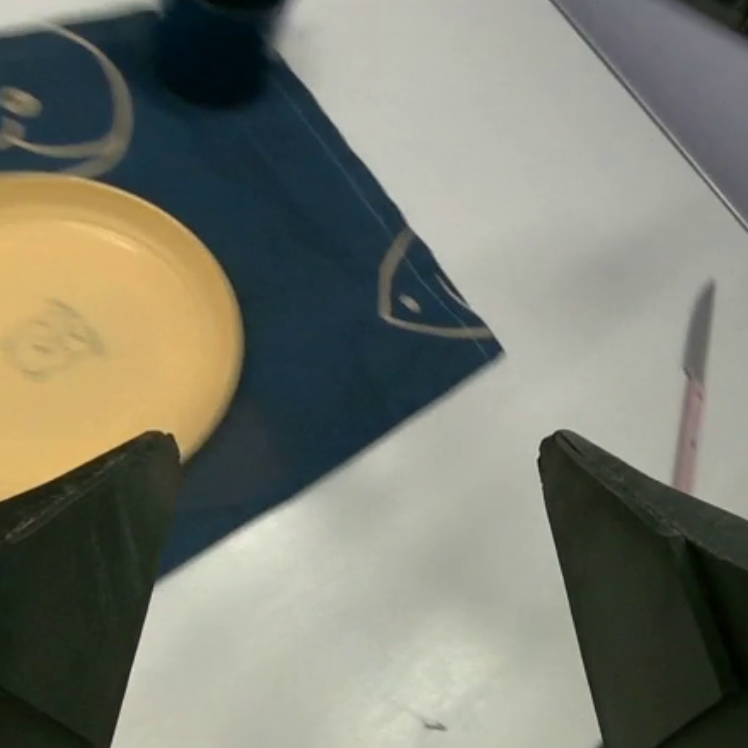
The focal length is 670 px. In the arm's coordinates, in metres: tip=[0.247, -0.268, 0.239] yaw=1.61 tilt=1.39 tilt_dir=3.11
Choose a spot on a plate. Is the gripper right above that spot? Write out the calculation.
Plate: pixel (33, 319)
Spot straight below the gripper: (220, 596)
Error right in the picture ≈ -0.117 m
Error up in the picture ≈ 0.138 m
Picture right, in the arm's axes = (cos(yaw), sin(yaw)) = (cos(1.61), sin(1.61)) = (-0.039, 0.999)
Picture up, in the arm's axes = (-sin(yaw), cos(yaw)) = (-0.999, -0.039)
Move = error right · picture right + error up · picture up = -0.117 · (-0.039, 0.999) + 0.138 · (-0.999, -0.039) = (-0.133, -0.122) m
New position = tip + move = (0.247, -0.268) + (-0.133, -0.122) = (0.114, -0.390) m
Distance to move = √((-0.133)² + (-0.122)²) = 0.180 m
Lined up (within 0.02 m)? 0.180 ≥ 0.02, so no
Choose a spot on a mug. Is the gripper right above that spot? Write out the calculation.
Mug: pixel (215, 12)
Spot straight below the gripper: (220, 596)
Error right in the picture ≈ -0.050 m
Error up in the picture ≈ 0.324 m
Picture right, in the arm's axes = (cos(yaw), sin(yaw)) = (cos(1.61), sin(1.61)) = (-0.039, 0.999)
Picture up, in the arm's axes = (-sin(yaw), cos(yaw)) = (-0.999, -0.039)
Move = error right · picture right + error up · picture up = -0.050 · (-0.039, 0.999) + 0.324 · (-0.999, -0.039) = (-0.322, -0.063) m
New position = tip + move = (0.247, -0.268) + (-0.322, -0.063) = (-0.075, -0.331) m
Distance to move = √((-0.322)² + (-0.063)²) = 0.328 m
Lined up (within 0.02 m)? 0.328 ≥ 0.02, so no
